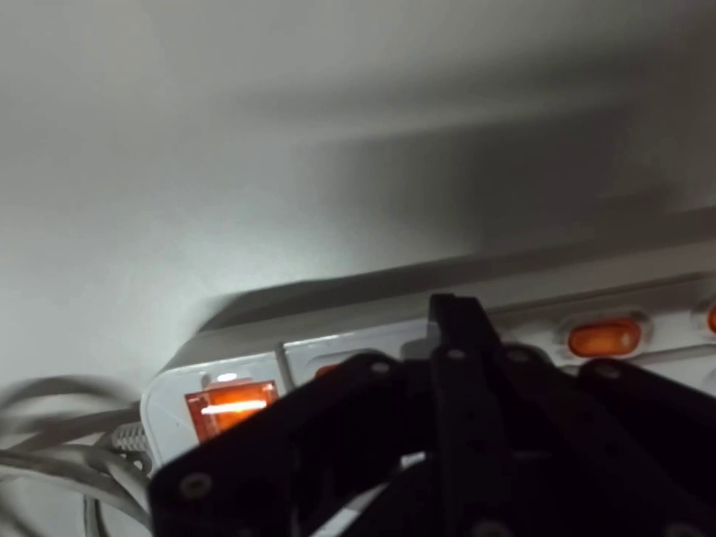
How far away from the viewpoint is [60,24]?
0.643ft

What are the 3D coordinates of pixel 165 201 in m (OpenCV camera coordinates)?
(-0.074, -0.026, 0.211)

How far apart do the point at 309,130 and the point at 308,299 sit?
0.065 m

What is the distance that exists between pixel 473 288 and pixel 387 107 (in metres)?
0.072

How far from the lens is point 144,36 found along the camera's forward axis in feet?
0.639

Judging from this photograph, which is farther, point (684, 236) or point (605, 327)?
point (684, 236)

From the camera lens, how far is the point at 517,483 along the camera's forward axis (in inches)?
3.11

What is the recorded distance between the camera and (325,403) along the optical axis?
0.107 metres

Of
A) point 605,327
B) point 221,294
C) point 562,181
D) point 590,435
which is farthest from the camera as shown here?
point 221,294

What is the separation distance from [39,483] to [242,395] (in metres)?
0.137

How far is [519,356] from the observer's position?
5.04 inches

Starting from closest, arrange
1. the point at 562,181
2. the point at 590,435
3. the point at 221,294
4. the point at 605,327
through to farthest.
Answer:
the point at 590,435, the point at 605,327, the point at 562,181, the point at 221,294

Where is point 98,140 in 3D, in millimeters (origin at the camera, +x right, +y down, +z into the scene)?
(-97, -48, 206)

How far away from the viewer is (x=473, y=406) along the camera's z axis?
0.100 metres

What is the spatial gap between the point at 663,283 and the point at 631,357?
0.083 ft

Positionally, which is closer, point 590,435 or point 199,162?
point 590,435

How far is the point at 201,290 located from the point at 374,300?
2.75 inches

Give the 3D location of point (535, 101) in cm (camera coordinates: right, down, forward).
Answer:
(6.2, -5.8, 19.1)

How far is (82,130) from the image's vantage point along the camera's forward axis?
20.6 centimetres

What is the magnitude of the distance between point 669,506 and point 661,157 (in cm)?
15.3

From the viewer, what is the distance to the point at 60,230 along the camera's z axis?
218 mm

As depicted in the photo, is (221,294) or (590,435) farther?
(221,294)

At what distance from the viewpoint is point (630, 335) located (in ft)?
0.549
